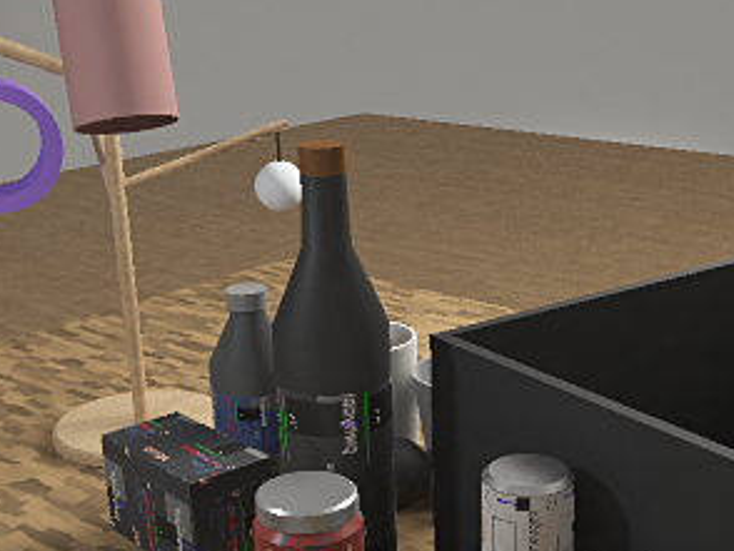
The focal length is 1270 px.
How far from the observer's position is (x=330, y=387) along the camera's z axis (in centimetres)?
79.4

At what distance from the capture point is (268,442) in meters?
0.930

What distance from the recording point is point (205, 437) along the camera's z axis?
0.922m

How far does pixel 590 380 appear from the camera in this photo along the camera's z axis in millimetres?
924

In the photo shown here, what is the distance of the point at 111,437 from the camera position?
929mm

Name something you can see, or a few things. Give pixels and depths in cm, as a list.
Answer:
- box (185,494): 85.3 cm
- mug (113,53): 92.6 cm

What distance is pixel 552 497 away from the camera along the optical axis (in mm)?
694

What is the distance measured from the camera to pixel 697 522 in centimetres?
66.1

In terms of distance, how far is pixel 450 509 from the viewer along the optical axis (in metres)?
0.859
